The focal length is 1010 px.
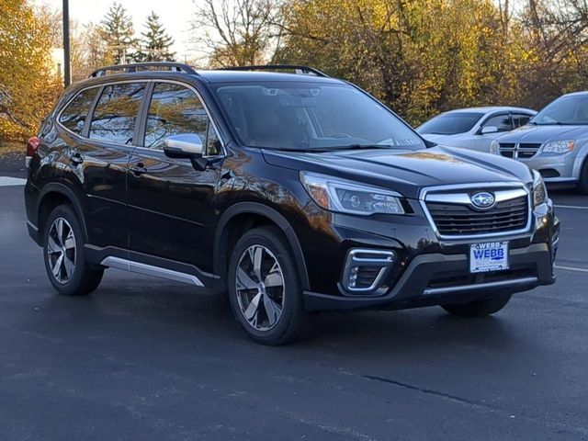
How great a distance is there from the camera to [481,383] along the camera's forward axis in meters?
5.50

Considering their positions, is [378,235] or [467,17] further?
[467,17]

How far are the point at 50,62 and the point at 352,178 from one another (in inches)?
1124

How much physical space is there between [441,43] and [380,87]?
2340 millimetres

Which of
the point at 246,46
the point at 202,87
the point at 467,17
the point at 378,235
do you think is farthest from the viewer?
the point at 246,46

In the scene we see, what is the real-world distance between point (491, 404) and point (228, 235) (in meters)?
2.21

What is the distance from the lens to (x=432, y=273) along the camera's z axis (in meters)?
5.81

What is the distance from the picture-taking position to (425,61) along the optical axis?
104 ft

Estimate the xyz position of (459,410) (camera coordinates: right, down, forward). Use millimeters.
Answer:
(823, 942, 5023)

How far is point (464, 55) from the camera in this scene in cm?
3180

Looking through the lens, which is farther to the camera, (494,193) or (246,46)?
(246,46)

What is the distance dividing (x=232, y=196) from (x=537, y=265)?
1.94 m

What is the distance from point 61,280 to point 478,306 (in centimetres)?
336

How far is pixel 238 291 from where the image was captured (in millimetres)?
6473

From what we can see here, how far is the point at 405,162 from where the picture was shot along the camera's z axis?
6383mm

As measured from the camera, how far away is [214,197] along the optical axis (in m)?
6.55

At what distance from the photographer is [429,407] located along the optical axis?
508 centimetres

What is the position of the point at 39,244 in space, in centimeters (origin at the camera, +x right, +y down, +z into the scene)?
(-214, 21, 854)

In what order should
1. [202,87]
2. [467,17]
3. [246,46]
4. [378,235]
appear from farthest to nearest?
1. [246,46]
2. [467,17]
3. [202,87]
4. [378,235]

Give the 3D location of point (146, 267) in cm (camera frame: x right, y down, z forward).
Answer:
(-105, 34, 719)

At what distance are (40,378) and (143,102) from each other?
8.27 feet

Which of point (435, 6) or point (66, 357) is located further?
point (435, 6)

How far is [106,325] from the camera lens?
712 centimetres
